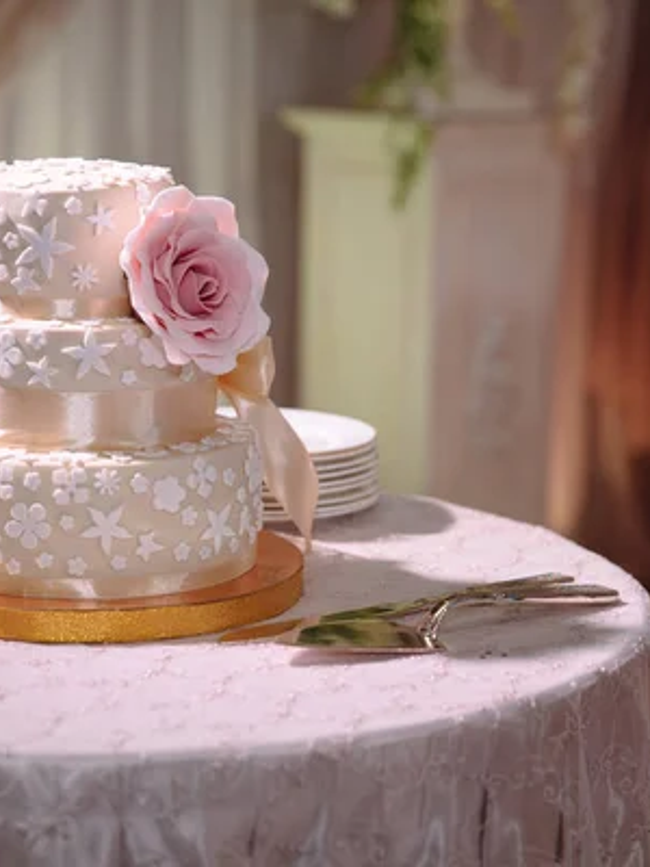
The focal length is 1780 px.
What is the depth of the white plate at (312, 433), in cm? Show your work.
Edge pixels: (217, 412), (376, 431)
Physical span ≈ 22.9 cm
Span in the image = √((376 − 217)² + (431 − 412)²) = 160 px
Distance = focal length × physical span ÷ span in the image = 1780 × 22.9 ÷ 160 = 254.8 cm
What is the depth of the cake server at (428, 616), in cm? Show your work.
Edge pixels: (298, 646), (609, 587)
Physical span ≈ 33.4 cm
Span in the image = √((609 − 298)² + (646 − 587)²) = 317 px
Distance = focal length × physical span ÷ span in the image = 1780 × 33.4 ÷ 317 = 187.5 cm
